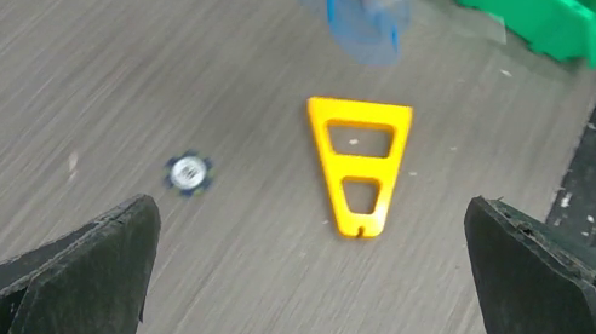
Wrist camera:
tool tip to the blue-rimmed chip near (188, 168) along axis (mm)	188
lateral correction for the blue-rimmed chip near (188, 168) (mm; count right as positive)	-116
